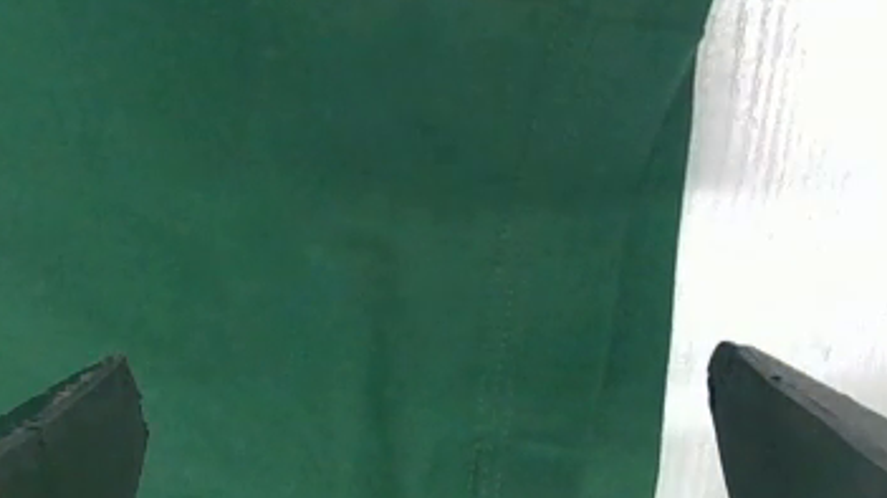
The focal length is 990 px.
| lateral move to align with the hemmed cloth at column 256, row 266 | 0.04 m to the left. |
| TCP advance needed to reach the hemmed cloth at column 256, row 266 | 0.05 m. |
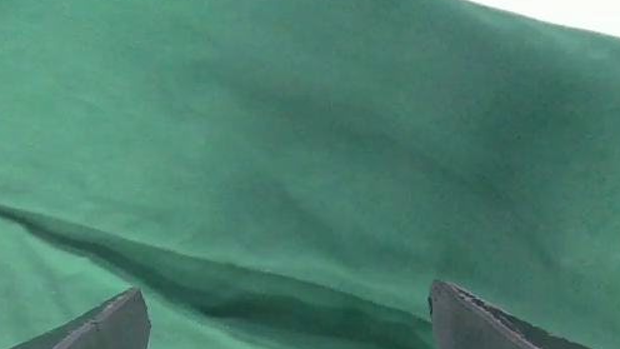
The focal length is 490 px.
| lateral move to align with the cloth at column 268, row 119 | 0.01 m to the left. |
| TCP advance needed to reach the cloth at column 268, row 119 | 0.08 m. |
